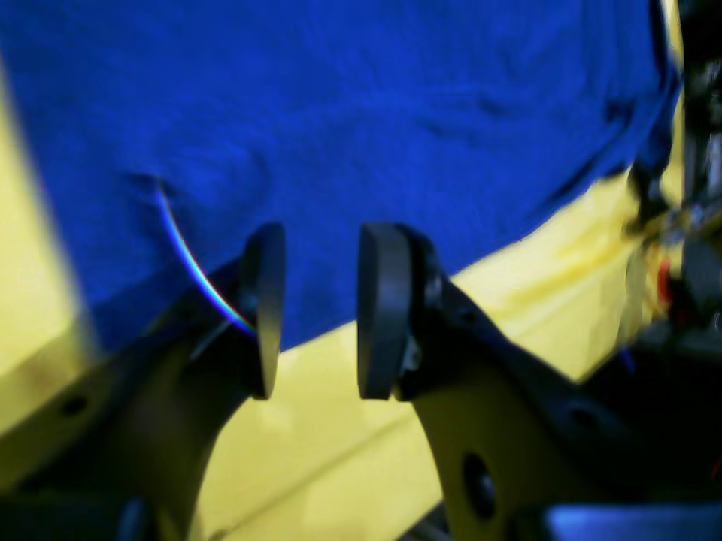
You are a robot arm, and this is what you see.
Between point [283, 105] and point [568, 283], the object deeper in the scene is point [568, 283].
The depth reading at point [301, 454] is 18 cm.
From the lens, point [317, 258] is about 19 cm away.
